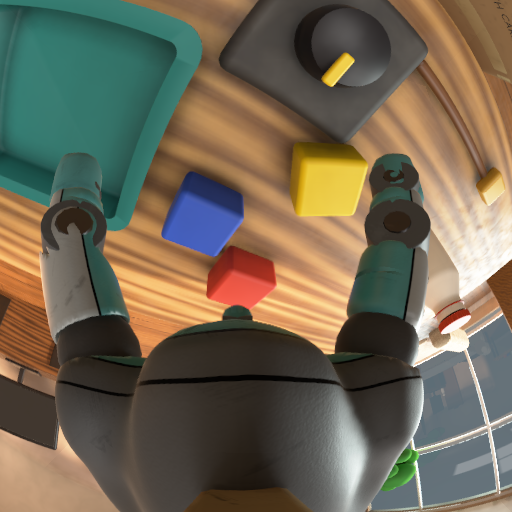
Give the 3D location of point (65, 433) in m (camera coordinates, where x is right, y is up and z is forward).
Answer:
(-0.042, -0.039, 0.034)

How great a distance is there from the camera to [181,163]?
0.31 meters

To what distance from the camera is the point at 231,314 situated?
0.17 metres

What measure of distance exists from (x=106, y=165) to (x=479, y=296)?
4.07 m

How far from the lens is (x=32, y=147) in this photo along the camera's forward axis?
24.2 centimetres

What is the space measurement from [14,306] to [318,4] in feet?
10.80

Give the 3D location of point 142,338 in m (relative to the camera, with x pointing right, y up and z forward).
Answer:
(-1.275, -0.927, 2.522)

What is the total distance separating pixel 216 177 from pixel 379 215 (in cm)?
28.6

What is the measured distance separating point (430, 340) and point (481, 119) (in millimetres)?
2353

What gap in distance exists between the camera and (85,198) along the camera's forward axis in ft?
0.24

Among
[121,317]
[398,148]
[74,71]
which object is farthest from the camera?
[398,148]

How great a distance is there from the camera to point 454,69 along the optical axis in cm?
19.6

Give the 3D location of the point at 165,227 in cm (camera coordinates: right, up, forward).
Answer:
(-11.9, 3.8, 31.5)

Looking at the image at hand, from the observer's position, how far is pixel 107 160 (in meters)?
0.29

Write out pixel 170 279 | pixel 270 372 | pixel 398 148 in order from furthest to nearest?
pixel 170 279
pixel 398 148
pixel 270 372

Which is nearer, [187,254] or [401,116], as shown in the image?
[401,116]

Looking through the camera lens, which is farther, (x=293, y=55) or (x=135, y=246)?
(x=135, y=246)

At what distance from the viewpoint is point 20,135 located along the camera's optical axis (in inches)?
8.74

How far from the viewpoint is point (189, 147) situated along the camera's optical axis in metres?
0.29

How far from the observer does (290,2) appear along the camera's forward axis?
14.5 centimetres

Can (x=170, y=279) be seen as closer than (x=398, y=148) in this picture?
No

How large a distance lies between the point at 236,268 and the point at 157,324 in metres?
2.19

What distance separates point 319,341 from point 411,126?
2.259 ft
